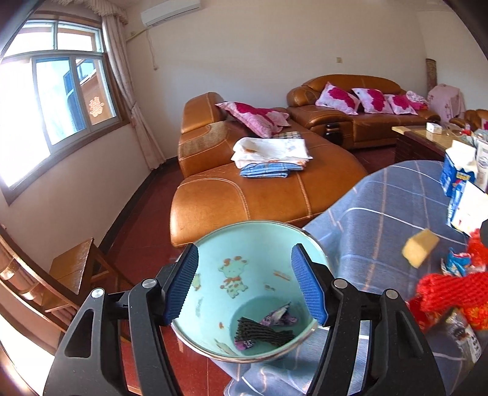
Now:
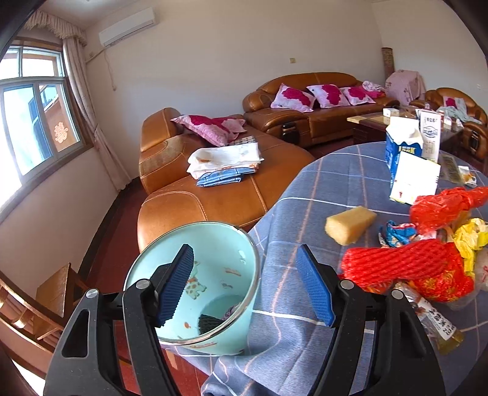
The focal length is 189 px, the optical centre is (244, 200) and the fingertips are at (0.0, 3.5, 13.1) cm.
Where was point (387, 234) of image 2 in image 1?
[448, 260]
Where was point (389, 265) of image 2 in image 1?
[457, 293]
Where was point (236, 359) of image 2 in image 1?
[290, 375]
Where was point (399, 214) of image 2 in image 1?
[457, 242]
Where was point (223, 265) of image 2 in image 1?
[273, 267]
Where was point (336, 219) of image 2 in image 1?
[415, 241]
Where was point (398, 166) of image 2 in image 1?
[462, 195]
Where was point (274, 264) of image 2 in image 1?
[352, 281]
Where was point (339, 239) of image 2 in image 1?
[414, 261]
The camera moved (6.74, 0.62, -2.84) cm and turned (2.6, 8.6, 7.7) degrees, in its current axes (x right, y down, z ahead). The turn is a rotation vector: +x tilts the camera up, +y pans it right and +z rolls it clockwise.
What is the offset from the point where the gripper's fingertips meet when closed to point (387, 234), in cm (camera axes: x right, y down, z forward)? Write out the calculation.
Match in image 1: (448, 260)
Lens distortion: too large to triangulate
Depth by eye ≈ 17.4 cm
Right of the camera ≈ 17.0 cm
Down from the camera ≈ 4.1 cm
From the fingertips = (right, down, depth) - fingertips = (17.0, 4.1, 17.4) - (0.0, 3.5, 13.1) = (17.0, 0.6, 4.3) cm
Would closing now pinch that exact spot? no
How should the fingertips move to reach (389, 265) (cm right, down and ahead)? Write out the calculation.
Match in image 1: (457, 293)
Lens distortion: too large to triangulate
Depth by eye ≈ 11.5 cm
Right of the camera ≈ 12.1 cm
Down from the camera ≈ 5.5 cm
From the fingertips = (right, down, depth) - fingertips = (12.1, 5.5, 11.5) - (0.0, 3.5, 13.1) = (12.1, 2.0, -1.6) cm
Would closing now pinch that exact spot? no
